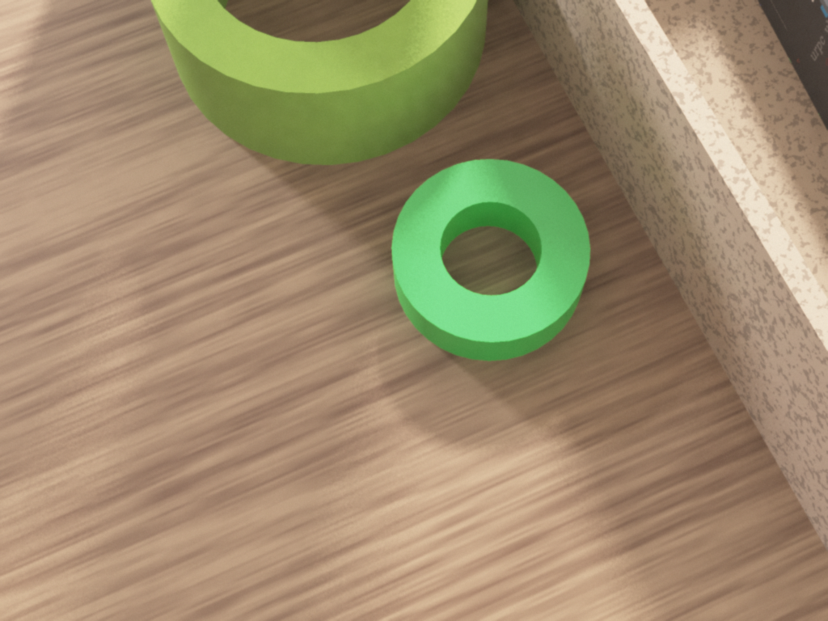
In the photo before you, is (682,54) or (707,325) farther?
(682,54)

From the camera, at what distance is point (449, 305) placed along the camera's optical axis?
1.245 ft

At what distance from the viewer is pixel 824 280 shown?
0.397 m

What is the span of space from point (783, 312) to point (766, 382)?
3.8cm

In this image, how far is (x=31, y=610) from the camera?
1.209ft

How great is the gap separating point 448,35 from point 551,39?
0.053 m

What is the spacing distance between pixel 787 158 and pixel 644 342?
0.269 ft

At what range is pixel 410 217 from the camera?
39.0cm

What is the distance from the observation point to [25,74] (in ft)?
1.418

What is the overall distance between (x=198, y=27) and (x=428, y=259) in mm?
101

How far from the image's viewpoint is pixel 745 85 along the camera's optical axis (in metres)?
0.422

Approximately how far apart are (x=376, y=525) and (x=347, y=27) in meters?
0.177

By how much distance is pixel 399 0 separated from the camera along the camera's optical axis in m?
0.440

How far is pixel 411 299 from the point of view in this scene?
0.380 metres

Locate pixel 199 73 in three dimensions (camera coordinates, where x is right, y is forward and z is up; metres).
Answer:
(-0.068, 0.389, 0.075)

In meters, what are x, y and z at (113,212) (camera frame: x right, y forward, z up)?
(-0.101, 0.413, 0.033)

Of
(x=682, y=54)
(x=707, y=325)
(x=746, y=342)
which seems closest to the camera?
(x=746, y=342)

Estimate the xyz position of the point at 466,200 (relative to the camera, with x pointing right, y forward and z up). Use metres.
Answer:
(0.017, 0.391, 0.035)

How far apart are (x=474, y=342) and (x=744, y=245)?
8.7 centimetres

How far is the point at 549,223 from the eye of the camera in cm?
38.8

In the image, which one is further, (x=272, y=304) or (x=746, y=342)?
(x=272, y=304)

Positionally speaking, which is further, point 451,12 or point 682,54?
point 682,54

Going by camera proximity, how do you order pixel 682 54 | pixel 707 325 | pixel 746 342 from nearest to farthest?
pixel 746 342 < pixel 707 325 < pixel 682 54
